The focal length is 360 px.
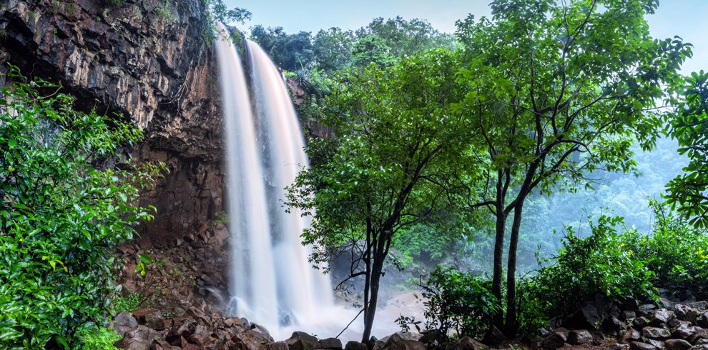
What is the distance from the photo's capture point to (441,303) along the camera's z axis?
5.46 metres

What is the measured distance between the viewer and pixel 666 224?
26.8 ft

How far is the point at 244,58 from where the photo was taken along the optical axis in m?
15.2

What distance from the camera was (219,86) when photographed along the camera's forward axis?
13.6 metres

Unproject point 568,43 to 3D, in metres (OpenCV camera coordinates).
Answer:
(3.21, -1.97, 5.42)

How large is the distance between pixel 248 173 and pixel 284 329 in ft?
21.8

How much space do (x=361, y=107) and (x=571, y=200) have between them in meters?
40.7

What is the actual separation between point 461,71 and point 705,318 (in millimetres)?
4556

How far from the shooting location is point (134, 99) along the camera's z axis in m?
9.81

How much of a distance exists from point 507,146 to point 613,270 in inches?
95.4

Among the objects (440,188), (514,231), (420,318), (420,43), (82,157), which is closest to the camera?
(82,157)

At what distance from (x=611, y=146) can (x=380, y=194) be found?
391cm

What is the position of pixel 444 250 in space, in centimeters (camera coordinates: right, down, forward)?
(564, 471, 2266)

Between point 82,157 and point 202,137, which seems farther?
point 202,137

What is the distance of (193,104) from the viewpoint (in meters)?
12.4

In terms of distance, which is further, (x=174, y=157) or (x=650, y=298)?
(x=174, y=157)

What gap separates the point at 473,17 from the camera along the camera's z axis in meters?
6.64

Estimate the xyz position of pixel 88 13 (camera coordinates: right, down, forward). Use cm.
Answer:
(-613, -372, 838)

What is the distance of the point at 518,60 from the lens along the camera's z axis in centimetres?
561

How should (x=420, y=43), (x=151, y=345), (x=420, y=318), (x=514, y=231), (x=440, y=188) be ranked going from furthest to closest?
(x=420, y=43)
(x=420, y=318)
(x=440, y=188)
(x=514, y=231)
(x=151, y=345)

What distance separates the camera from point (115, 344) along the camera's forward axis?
4.27 metres

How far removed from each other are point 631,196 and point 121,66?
53.2m

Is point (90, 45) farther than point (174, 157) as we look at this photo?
No
